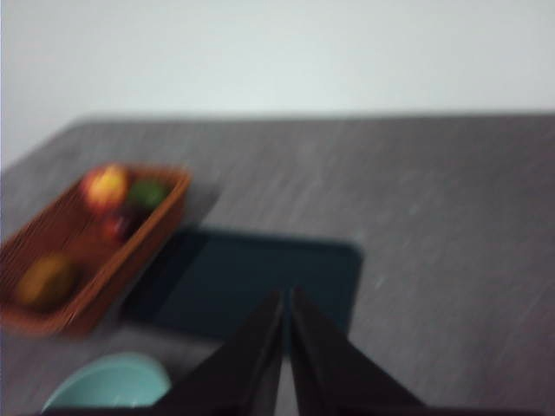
My fingers vs the plate at pixel [251, 281]: how far apart, left to right? Give it in cm. Digits only. Use signs: + is right. -4.0
The plate at pixel [251, 281]: still ahead of the fingertips after they advance 50 centimetres in the direction they face? (Y/N) N
